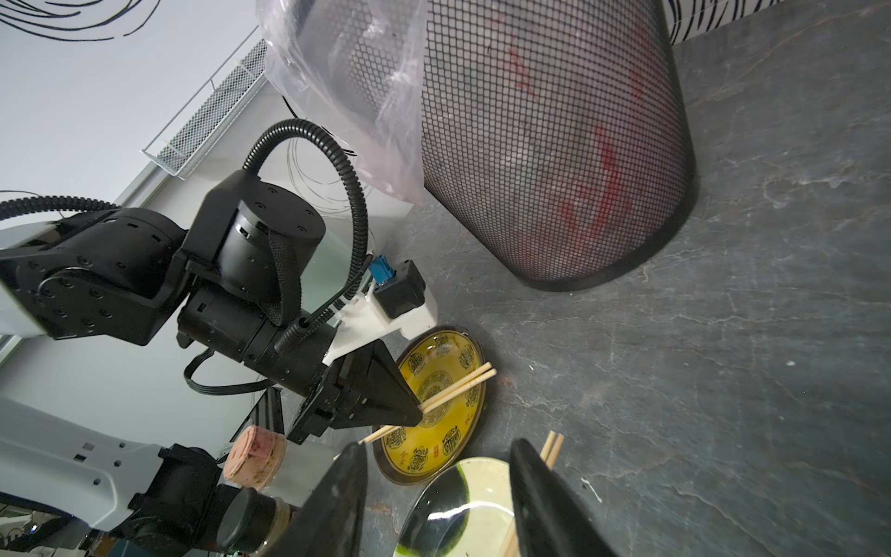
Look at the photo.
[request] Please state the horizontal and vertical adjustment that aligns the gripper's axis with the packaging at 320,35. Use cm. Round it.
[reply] Aligning the claw with the packaging at 320,35 in the gripper's own frame takes 6 cm left and 12 cm up.
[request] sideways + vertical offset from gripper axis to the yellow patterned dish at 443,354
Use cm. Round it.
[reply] It's 1 cm right and 14 cm down in the gripper's frame.
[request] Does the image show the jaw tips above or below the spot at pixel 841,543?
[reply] The jaw tips appear above the spot at pixel 841,543 in the image.
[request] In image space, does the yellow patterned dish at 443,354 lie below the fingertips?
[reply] No.
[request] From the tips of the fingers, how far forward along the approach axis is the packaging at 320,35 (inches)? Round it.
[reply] 5 in or so.
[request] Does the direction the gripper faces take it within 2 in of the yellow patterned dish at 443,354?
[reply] No.
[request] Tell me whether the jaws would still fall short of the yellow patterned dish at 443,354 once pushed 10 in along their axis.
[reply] No.
